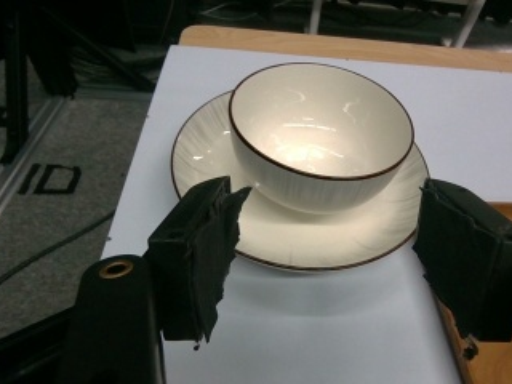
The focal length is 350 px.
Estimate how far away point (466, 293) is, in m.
0.080
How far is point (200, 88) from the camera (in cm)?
33.8
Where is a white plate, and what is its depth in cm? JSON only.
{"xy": [290, 239], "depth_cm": 22.8}
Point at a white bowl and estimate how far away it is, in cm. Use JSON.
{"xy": [324, 138], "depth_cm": 27.8}
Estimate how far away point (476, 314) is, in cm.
7.7
